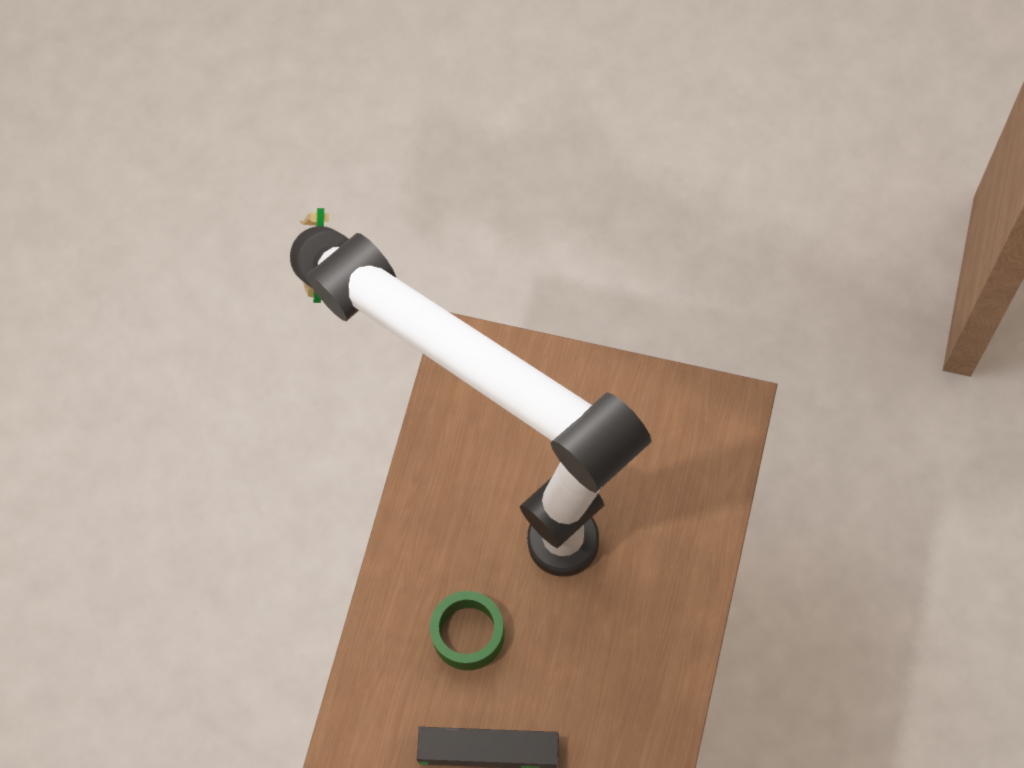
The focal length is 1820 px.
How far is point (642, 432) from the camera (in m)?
2.007
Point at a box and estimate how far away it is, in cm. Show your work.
Pixel: (487, 747)
Edge pixels: (417, 745), (557, 750)
Size in the image = √((557 - 417)² + (750 - 745)²) = 140 px
True size ≈ 18.8 cm
Distance = focal length × true size / size in the image = 1820 × 18.8 / 140 = 244.4 cm
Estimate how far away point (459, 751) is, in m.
2.438
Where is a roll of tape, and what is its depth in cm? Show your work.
Pixel: (459, 604)
Edge pixels: (459, 592), (474, 669)
Size in the image = √((474 - 459)² + (669 - 592)²) = 78 px
True size ≈ 10.7 cm
Distance = focal length × true size / size in the image = 1820 × 10.7 / 78 = 249.7 cm
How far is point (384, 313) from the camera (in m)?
2.212
